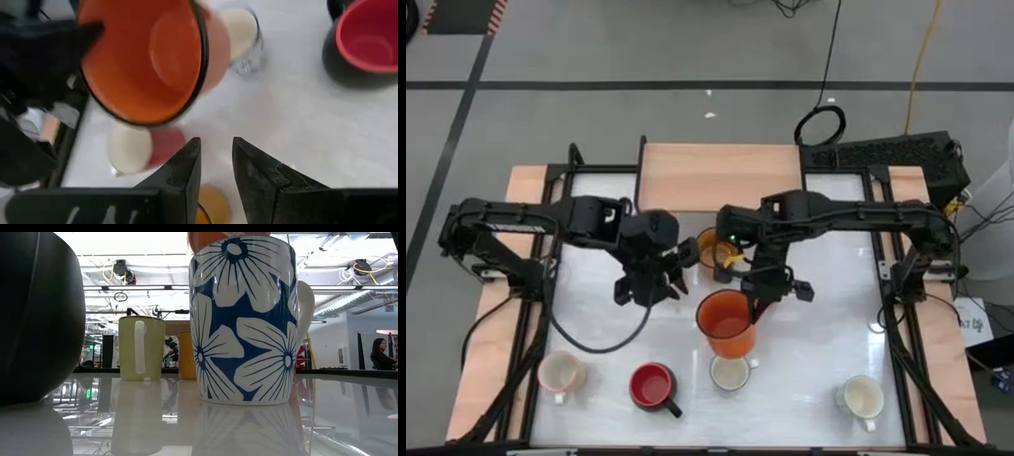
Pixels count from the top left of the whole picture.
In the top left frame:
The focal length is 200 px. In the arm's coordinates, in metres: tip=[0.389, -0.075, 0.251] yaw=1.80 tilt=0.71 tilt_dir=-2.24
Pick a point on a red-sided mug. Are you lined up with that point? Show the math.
Red-sided mug: pixel (134, 149)
Going straight down, the gripper lands at: (280, 150)
Error right in the image: about -0.198 m
Error up in the image: about 0.002 m
Image right, in the arm's axes = (cos(yaw), sin(yaw)) = (cos(1.80), sin(1.80)) = (-0.227, 0.974)
Image up, in the arm's axes = (-sin(yaw), cos(yaw)) = (-0.974, -0.227)
Move = error right * image right + error up * image up = -0.198 * (-0.227, 0.974) + 0.002 * (-0.974, -0.227) = (0.043, -0.193) m
Target = tip + move = (0.389, -0.075) + (0.043, -0.193) = (0.432, -0.268) m
Distance to move = sqrt(0.043^2 + (-0.193)^2) = 0.198 m
Lined up (within 0.02 m)? 0.198 >= 0.02, so no
